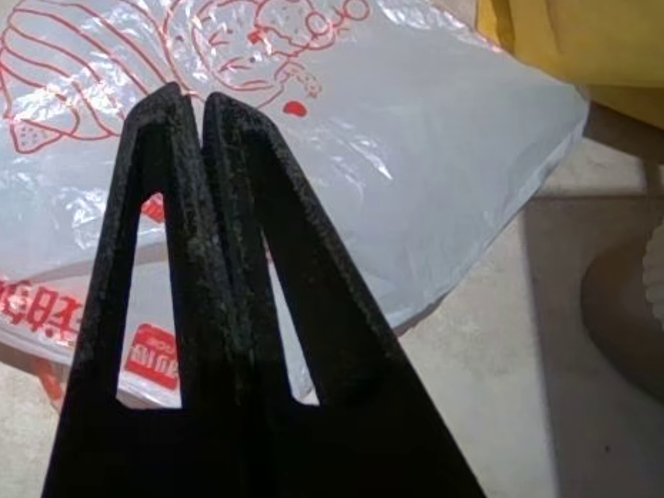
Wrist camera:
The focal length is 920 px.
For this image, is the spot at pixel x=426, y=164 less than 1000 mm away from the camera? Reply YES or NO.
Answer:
YES
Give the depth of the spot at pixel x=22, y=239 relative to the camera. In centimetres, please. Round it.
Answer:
The depth is 55 cm.
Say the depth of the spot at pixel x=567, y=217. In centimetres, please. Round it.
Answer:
The camera is 75 cm from the spot at pixel x=567, y=217.
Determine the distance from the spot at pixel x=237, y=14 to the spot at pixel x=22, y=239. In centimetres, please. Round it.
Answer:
Around 21 cm, point to point.
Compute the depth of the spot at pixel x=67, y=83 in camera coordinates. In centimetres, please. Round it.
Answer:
59 cm.
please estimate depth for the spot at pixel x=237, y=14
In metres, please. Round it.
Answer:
I'd say 0.62 m.
